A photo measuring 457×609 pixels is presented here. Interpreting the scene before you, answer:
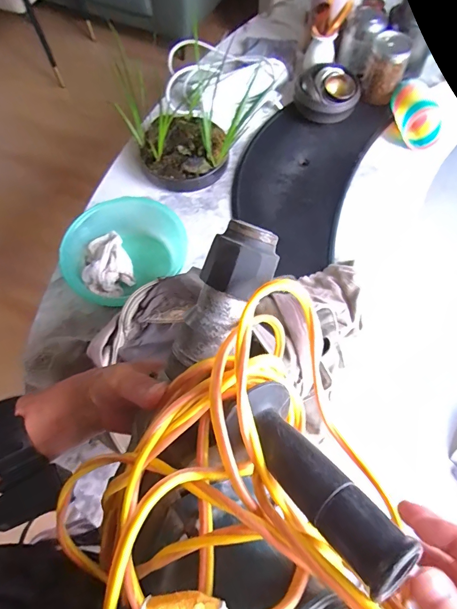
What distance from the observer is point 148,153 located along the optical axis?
77.5cm

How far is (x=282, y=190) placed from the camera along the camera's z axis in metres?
0.788

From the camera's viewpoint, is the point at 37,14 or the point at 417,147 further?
the point at 37,14

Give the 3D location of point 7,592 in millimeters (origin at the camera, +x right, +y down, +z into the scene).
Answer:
(-148, 193, 247)

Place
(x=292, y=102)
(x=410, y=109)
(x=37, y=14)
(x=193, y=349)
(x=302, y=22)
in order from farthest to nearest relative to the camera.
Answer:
(x=37, y=14) > (x=302, y=22) > (x=292, y=102) > (x=410, y=109) > (x=193, y=349)

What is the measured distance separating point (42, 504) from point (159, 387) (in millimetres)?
164

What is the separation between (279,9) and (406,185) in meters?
0.675

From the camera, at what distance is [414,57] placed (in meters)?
0.845

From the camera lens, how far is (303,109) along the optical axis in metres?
0.839

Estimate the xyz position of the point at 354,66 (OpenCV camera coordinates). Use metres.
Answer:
(0.303, -0.573, 0.878)

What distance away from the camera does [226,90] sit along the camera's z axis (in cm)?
83.3

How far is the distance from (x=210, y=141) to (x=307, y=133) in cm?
24.0

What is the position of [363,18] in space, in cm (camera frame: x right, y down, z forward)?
(30.6, -64.9, 82.5)

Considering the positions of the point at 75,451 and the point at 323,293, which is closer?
the point at 75,451

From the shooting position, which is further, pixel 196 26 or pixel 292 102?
pixel 196 26

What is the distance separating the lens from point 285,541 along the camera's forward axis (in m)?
0.201

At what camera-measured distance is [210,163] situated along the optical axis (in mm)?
778

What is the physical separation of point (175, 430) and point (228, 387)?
0.045m

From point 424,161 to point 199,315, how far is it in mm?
763

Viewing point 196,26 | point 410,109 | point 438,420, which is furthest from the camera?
point 196,26

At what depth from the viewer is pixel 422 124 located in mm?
825

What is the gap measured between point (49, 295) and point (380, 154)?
760 millimetres

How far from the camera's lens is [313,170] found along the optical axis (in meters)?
0.811
